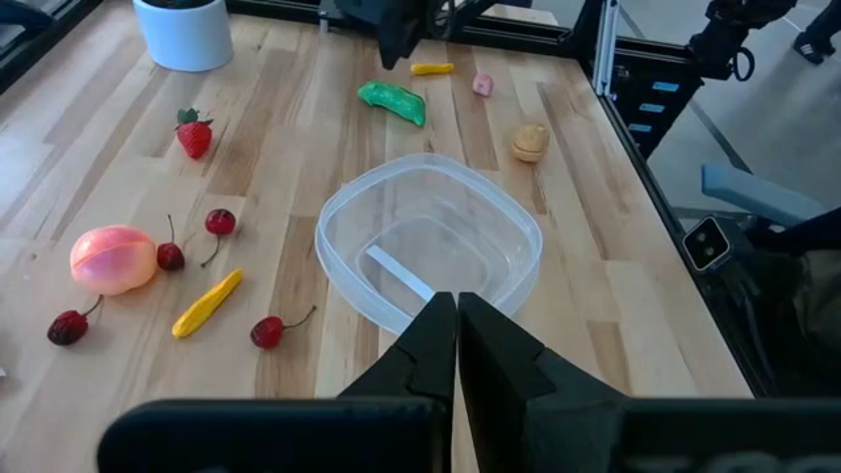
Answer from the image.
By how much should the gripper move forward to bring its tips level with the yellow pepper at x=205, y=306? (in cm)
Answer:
19.1 cm
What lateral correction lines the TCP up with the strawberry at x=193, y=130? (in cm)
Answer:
Left: 24.1 cm
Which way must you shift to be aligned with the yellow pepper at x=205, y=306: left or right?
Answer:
Left
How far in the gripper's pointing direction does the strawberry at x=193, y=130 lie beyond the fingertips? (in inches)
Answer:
13.2 in
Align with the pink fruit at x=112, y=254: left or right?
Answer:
Left
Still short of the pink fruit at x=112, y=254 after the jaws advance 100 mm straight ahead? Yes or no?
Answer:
Yes
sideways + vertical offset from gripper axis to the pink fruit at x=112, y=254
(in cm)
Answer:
Left: 23.7 cm; down: 5.8 cm
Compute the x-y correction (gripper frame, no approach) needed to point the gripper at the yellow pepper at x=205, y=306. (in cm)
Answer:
Left: 17.8 cm; down: 10.3 cm
